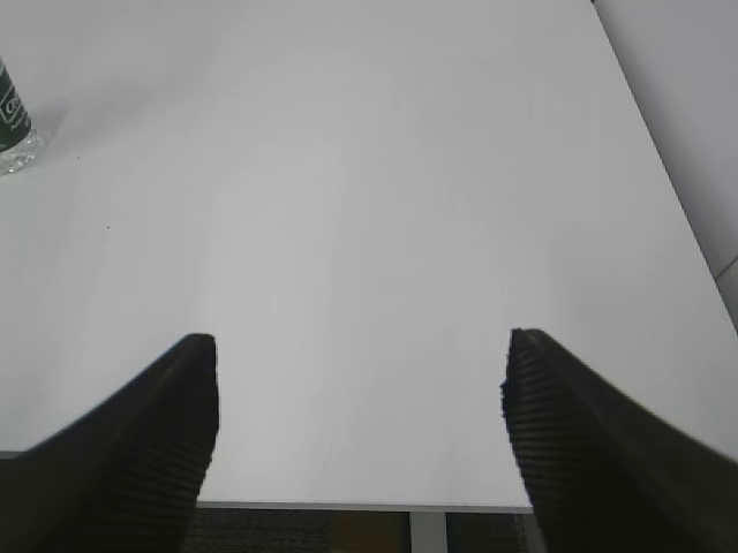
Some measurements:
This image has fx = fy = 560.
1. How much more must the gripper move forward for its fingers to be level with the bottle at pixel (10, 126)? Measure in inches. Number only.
12.9
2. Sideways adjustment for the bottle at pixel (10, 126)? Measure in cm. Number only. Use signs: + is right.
-25.4
